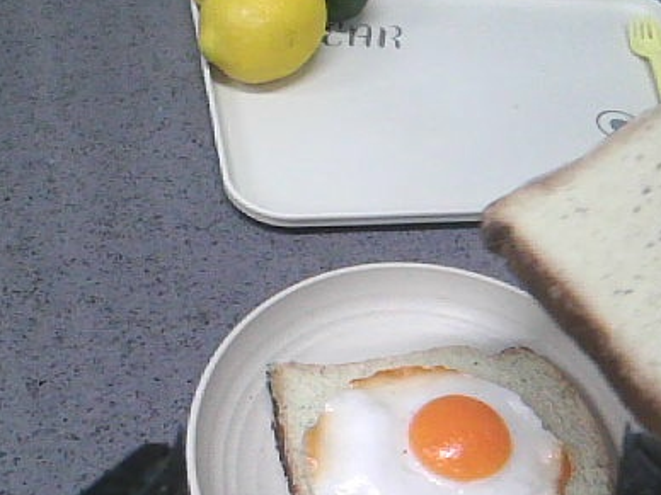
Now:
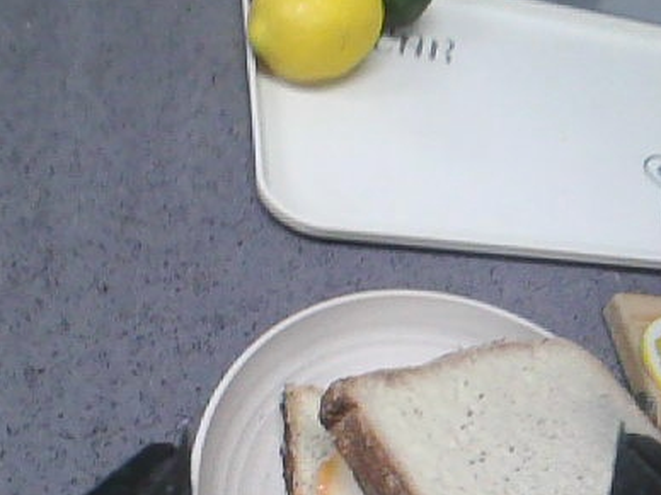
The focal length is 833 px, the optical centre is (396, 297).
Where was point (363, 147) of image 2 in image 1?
[323, 138]
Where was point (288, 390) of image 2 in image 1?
[271, 369]
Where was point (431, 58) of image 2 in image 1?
[381, 46]
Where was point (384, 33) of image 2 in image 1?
[331, 27]
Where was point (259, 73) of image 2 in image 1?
[215, 81]
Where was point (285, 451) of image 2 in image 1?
[275, 424]
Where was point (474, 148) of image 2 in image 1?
[430, 126]
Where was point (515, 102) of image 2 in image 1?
[466, 77]
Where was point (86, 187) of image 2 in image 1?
[64, 209]
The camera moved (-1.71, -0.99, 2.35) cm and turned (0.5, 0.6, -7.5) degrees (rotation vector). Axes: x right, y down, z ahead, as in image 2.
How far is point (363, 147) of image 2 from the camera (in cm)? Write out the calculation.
Same point in image 1: (323, 138)
Lens distortion: small
Without the rotation = (323, 138) rotated by (-0.5, -0.6, 7.5) degrees = (335, 137)
Shift in x = 335 - 363 = -28 px
Pixels from centre = 335 - 396 = -61 px
Depth = (focal length * move right - pixels from centre * move ahead) / shift = (833 * (-1.71) - (-61) * 2.35) / (-28) = (-1424.43 - (-143.35)) / (-28) = -1281.08 / (-28) = 45.8 cm
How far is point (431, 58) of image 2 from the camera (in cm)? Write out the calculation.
Same point in image 1: (381, 46)
Lens distortion: small
Without the rotation = (381, 46) rotated by (-0.5, -0.6, 7.5) degrees = (405, 53)
Shift in x = 405 - 431 = -26 px
Pixels from centre = 405 - 396 = 9 px
Depth = (focal length * move right - pixels from centre * move ahead) / shift = (833 * (-1.71) - 9 * 2.35) / (-26) = (-1424.43 - 21.15) / (-26) = -1445.58 / (-26) = 55.6 cm
